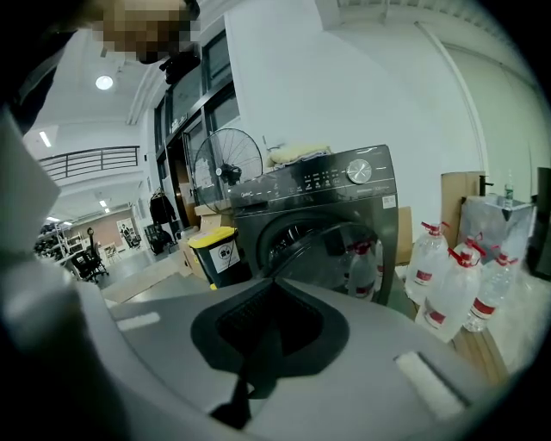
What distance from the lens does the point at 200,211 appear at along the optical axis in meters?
1.58

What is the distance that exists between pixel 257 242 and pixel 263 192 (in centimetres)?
20.9

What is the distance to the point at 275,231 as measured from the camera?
46.8cm

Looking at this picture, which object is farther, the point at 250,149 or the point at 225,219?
the point at 225,219

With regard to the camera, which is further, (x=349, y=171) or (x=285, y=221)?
(x=285, y=221)

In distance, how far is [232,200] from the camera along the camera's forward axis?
0.54 m

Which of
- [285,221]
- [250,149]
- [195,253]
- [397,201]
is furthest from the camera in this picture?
[250,149]

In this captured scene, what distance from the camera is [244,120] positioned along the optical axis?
46.05 inches

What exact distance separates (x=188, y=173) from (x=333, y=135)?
2531mm

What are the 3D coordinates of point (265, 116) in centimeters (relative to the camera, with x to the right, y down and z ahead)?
(-10.2, -96.1, 107.5)

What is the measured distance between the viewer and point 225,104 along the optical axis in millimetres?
1629

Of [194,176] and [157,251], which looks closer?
[194,176]

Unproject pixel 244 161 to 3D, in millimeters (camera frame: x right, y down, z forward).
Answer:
(-347, -593, 1326)

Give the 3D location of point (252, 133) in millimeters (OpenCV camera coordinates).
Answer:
(-238, -843, 1179)

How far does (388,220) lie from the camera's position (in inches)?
11.44

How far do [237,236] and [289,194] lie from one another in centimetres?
80.8

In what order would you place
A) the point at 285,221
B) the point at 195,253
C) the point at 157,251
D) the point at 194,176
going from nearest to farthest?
the point at 285,221
the point at 195,253
the point at 194,176
the point at 157,251

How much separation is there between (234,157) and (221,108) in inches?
46.64

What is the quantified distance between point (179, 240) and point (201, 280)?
562 mm

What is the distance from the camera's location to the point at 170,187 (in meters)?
2.80

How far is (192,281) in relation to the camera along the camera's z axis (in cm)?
131.8

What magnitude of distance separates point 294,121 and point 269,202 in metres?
0.97

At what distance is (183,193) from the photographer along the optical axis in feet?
9.03
